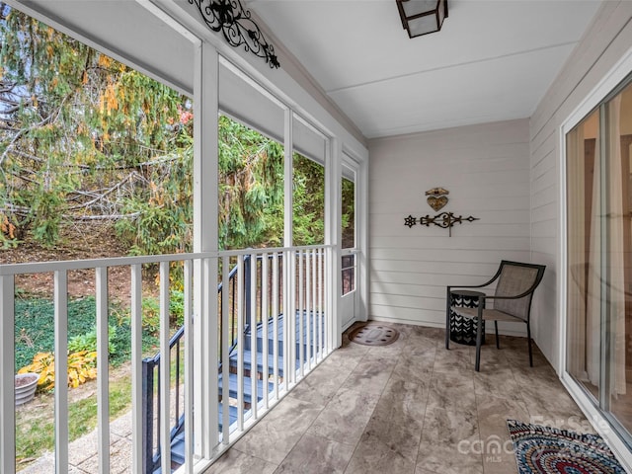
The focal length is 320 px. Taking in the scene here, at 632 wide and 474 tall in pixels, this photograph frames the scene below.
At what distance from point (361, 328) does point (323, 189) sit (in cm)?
177

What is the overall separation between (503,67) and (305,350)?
2.89 metres

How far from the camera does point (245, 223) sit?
2771 millimetres

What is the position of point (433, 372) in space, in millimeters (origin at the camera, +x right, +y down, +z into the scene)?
(967, 1122, 2609)

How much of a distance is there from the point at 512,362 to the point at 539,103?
2521 millimetres

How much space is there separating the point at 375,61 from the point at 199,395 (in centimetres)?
254

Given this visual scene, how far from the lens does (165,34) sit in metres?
1.55

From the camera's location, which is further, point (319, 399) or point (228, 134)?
point (228, 134)

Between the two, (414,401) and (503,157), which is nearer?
(414,401)

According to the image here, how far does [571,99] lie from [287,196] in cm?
220

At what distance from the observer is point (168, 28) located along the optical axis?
1533mm

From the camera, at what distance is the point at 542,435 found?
1783 millimetres

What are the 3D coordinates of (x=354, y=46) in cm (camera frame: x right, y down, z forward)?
(27, -136, 226)

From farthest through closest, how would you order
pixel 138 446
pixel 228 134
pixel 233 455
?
pixel 228 134
pixel 233 455
pixel 138 446

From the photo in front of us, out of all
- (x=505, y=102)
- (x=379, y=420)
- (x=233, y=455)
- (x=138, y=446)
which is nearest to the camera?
(x=138, y=446)

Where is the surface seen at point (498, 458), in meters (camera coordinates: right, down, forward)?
(0.93, 1.13, 1.61)

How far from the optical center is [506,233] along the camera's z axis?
3.63 meters

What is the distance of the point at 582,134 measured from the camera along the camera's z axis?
7.13ft

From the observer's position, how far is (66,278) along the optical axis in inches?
39.5

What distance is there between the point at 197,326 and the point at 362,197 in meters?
3.03

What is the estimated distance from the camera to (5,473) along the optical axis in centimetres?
85

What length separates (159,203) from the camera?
183cm

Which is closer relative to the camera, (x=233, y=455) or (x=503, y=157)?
(x=233, y=455)
